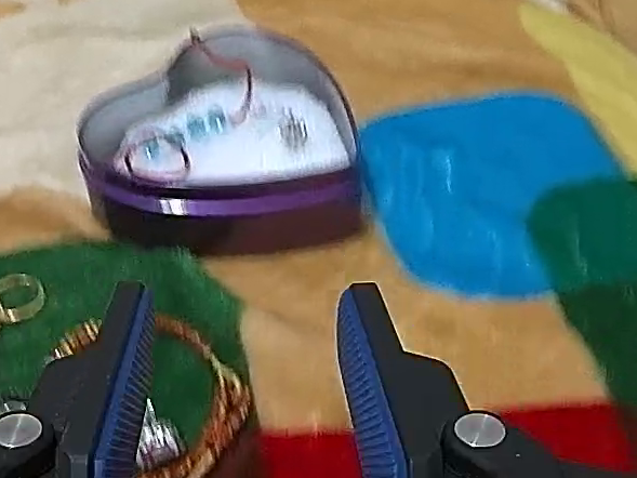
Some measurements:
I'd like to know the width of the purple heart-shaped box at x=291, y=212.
Best guess: 9.6 centimeters.
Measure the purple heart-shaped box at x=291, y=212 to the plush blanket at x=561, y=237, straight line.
About 9.6 centimeters.
